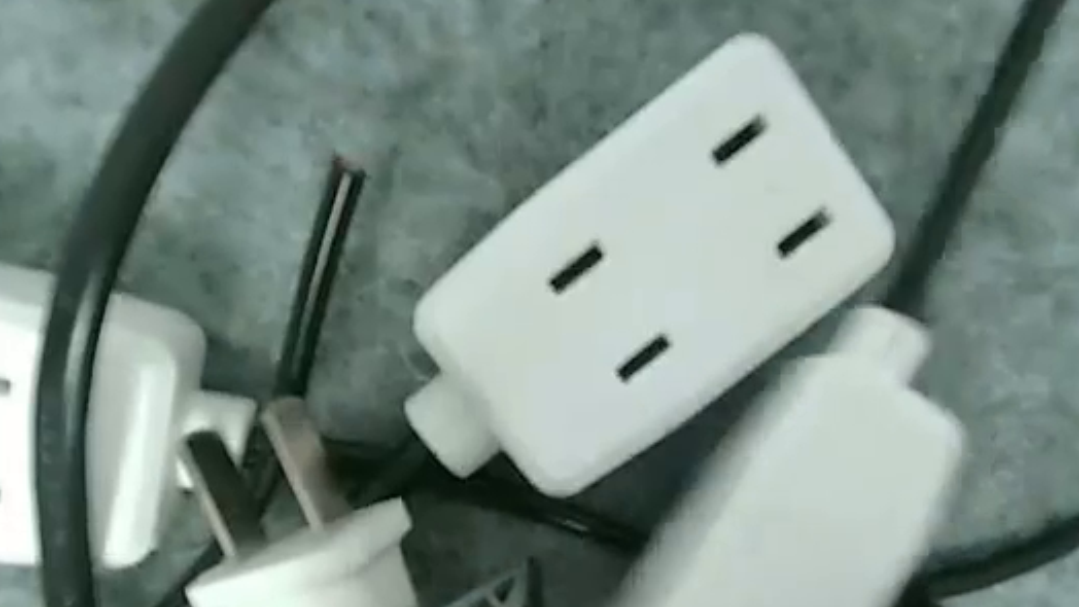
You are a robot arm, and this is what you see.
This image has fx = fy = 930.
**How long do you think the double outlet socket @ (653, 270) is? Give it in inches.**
2.2 inches

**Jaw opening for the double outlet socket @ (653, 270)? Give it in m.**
0.029 metres

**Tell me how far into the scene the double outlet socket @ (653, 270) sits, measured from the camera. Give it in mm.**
100 millimetres

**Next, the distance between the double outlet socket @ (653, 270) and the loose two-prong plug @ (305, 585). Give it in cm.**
5.1 centimetres

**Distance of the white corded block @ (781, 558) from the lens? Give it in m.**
0.101 metres

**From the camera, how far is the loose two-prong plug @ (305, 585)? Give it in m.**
0.101 metres

